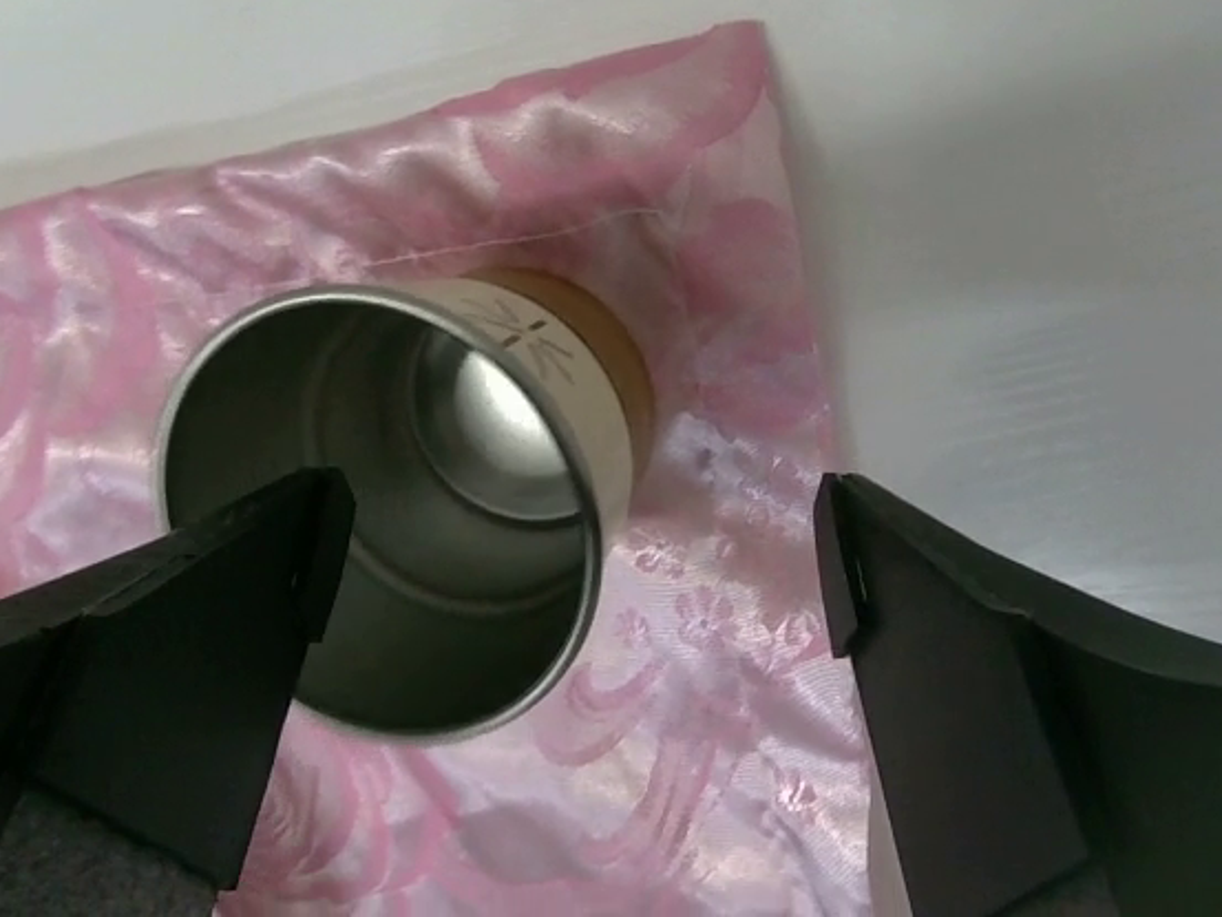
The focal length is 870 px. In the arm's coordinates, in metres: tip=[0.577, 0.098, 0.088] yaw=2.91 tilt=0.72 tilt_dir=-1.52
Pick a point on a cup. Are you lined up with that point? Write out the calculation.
Cup: pixel (482, 407)
Going straight down, the gripper lands at: (623, 443)
Error right in the picture ≈ -0.039 m
Error up in the picture ≈ 0.001 m
Picture right, in the arm's axes = (cos(yaw), sin(yaw)) = (cos(2.91), sin(2.91)) = (-0.973, 0.230)
Picture up, in the arm's axes = (-sin(yaw), cos(yaw)) = (-0.230, -0.973)
Move = error right * picture right + error up * picture up = -0.039 * (-0.973, 0.230) + 0.001 * (-0.230, -0.973) = (0.038, -0.010) m
Target = tip + move = (0.577, 0.098) + (0.038, -0.010) = (0.615, 0.088) m
Distance to move = sqrt(0.038^2 + (-0.010)^2) = 0.039 m
Lined up (within 0.02 m)? 0.039 >= 0.02, so no
